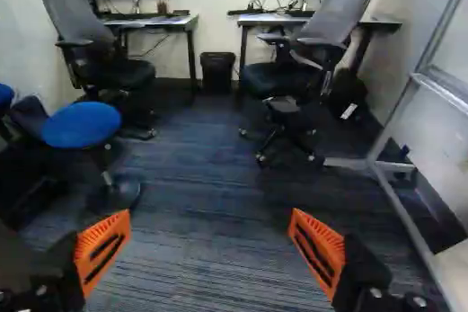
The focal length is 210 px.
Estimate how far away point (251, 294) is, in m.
0.89
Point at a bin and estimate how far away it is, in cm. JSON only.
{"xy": [218, 71], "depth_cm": 224.4}
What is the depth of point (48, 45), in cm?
181.9
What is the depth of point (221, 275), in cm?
95.4
